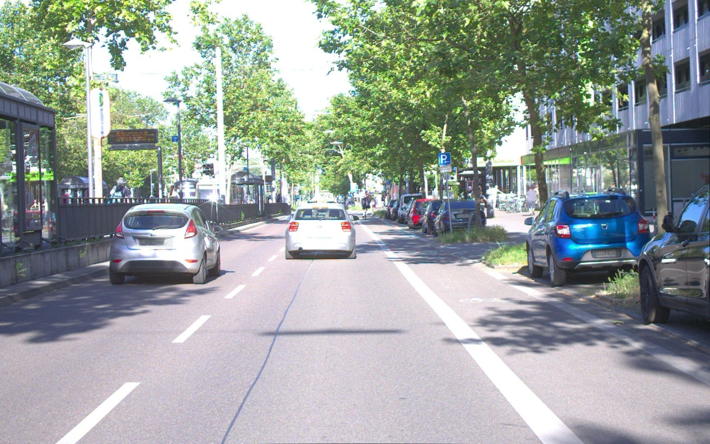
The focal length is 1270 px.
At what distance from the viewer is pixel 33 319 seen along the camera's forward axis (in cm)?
1583

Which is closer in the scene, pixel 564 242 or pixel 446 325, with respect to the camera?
pixel 446 325

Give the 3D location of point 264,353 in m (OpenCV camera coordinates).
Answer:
(-0.86, 1.31, 12.28)

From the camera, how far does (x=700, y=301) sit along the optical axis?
13.2m

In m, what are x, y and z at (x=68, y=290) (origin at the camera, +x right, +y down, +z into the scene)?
(-4.68, 1.19, 20.85)

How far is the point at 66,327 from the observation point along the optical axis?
48.9 feet

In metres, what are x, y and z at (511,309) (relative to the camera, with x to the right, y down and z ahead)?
(2.15, 1.23, 17.17)

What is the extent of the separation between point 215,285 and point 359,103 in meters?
45.8

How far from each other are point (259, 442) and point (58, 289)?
13223 millimetres

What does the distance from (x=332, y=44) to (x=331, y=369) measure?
1708 centimetres

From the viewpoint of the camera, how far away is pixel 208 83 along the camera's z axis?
238ft

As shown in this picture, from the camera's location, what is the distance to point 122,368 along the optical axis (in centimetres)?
1127

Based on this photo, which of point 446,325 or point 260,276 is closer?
point 446,325

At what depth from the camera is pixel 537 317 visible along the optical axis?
15.9 meters

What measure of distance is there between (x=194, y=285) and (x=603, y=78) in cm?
906

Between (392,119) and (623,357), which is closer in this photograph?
(623,357)

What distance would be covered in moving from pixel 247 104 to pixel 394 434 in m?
63.8

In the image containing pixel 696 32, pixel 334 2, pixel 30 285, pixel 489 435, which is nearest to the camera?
pixel 489 435

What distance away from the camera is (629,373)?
11034mm

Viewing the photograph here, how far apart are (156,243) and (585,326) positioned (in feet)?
29.5

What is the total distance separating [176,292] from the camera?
65.5ft

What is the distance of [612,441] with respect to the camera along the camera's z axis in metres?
7.90

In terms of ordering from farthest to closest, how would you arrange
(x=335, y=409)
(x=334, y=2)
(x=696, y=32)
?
(x=696, y=32) > (x=334, y=2) > (x=335, y=409)
